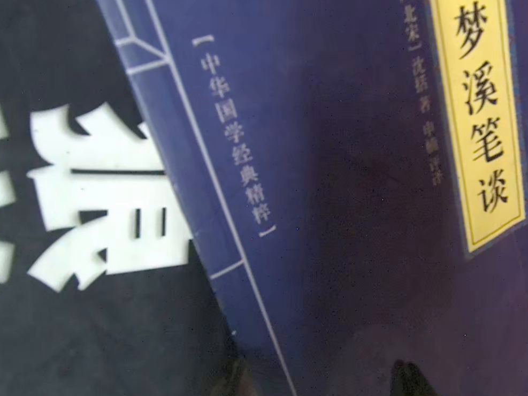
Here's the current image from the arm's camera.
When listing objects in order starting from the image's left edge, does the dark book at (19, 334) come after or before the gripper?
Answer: before
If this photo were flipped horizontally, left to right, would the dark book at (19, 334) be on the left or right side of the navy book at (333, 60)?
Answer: right
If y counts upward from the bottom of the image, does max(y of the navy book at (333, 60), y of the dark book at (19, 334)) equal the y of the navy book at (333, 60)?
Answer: yes
